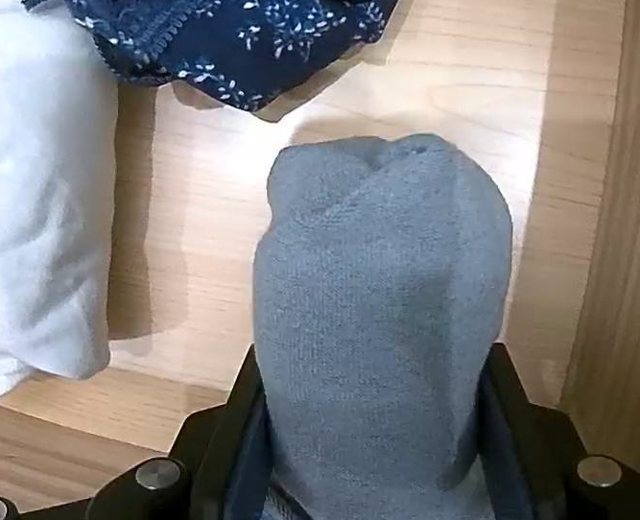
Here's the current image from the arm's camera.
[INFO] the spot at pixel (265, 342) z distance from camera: 4 inches.
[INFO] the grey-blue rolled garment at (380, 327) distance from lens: 4 inches.
